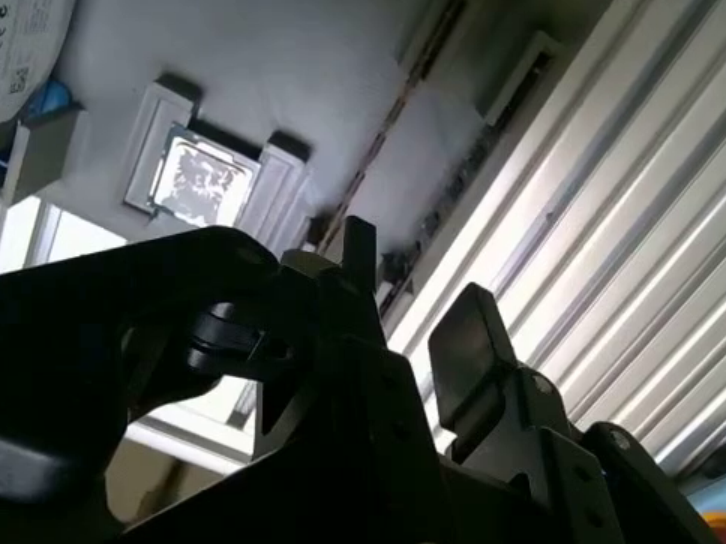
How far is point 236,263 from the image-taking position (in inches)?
4.07

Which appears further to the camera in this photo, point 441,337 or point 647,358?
point 647,358

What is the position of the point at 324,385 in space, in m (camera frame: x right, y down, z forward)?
(-0.006, 0.017, 0.090)

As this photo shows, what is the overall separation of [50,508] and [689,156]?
263 mm

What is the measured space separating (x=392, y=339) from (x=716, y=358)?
0.166m

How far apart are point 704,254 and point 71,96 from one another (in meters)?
0.280

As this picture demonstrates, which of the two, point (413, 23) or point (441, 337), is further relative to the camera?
point (413, 23)

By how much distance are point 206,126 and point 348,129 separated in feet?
0.187

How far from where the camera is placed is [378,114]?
0.777 feet

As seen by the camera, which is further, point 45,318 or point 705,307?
point 705,307

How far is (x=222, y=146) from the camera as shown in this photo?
0.783 ft

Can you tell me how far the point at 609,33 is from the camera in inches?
8.97

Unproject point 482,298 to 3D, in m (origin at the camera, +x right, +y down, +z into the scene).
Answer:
(0.029, 0.007, 0.142)

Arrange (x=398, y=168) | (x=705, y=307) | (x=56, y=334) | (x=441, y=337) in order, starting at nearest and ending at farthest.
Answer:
(x=56, y=334)
(x=441, y=337)
(x=398, y=168)
(x=705, y=307)

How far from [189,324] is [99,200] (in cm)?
18.9

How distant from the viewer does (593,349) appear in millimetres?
293

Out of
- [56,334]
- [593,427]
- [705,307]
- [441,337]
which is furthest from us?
[705,307]

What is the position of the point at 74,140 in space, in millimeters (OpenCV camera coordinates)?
(-117, -53, 247)

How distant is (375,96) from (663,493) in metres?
0.180

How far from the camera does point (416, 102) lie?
23.4 cm

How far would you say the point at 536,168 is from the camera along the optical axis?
253 millimetres

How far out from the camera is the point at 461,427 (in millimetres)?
124

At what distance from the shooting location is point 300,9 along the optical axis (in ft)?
0.727
